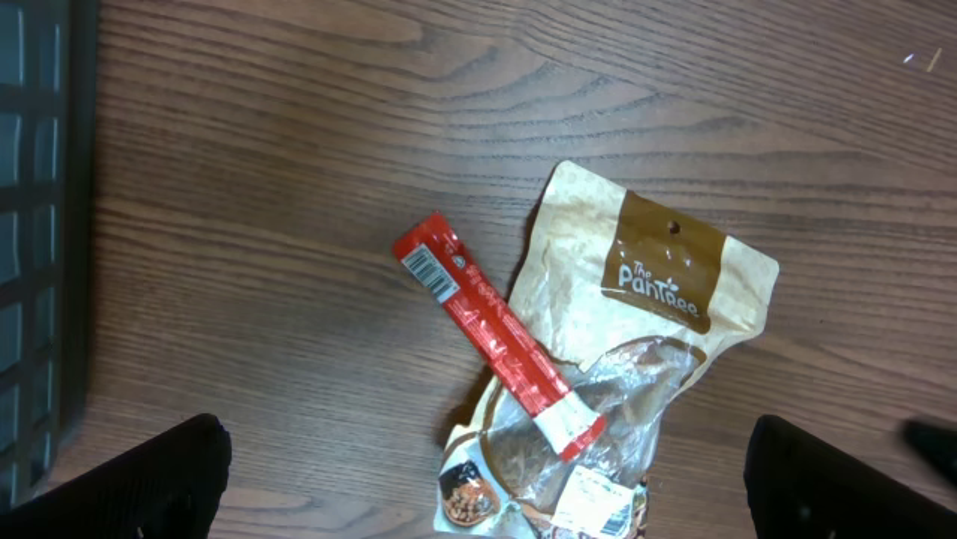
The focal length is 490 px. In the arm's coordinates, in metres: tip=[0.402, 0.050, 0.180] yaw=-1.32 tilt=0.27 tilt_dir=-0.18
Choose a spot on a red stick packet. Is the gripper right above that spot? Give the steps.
Red stick packet: at (429, 252)
Going straight down, the gripper lands at: (442, 264)
Error right in the picture ≈ -0.007 m
Error up in the picture ≈ 0.007 m
Picture right, in the arm's axes = (cos(yaw), sin(yaw)) = (cos(-1.32), sin(-1.32)) = (0.248, -0.969)
Picture up, in the arm's axes = (-sin(yaw), cos(yaw)) = (0.969, 0.248)
Move = error right × picture right + error up × picture up = -0.007 × (0.248, -0.969) + 0.007 × (0.969, 0.248) = (0.005, 0.009) m
Target = tip + move = (0.402, 0.050) + (0.005, 0.009) = (0.407, 0.059) m
Length of the move = √(0.005² + 0.009²) = 0.010 m
Lined up (within 0.02 m)? 0.010 < 0.02, so yes
